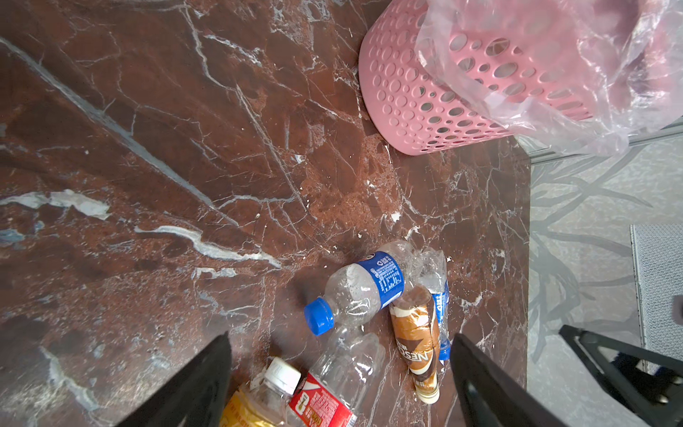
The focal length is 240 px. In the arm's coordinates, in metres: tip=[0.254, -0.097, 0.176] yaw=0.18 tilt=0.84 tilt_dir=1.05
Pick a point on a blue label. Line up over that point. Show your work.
Blue label: at (385, 272)
Going straight down, the gripper lands at: (233, 291)
Gap right in the image ≈ 0.147 m
Gap up in the image ≈ 0.013 m
Image right, in the arm's axes = (cos(yaw), sin(yaw)) = (cos(0.18), sin(0.18)) = (0.984, 0.179)
Image up, in the arm's axes = (-sin(yaw), cos(yaw)) = (-0.179, 0.984)
Move = gap right × image right + gap up × image up = 0.147 × (0.984, 0.179) + 0.013 × (-0.179, 0.984) = (0.142, 0.039) m
Goal = tip + move = (0.254, -0.097) + (0.142, 0.039) = (0.396, -0.058) m
Distance to move = √(0.142² + 0.039²) = 0.147 m
Lined up before moving (within 0.02 m)? 0.147 ≥ 0.02, so no
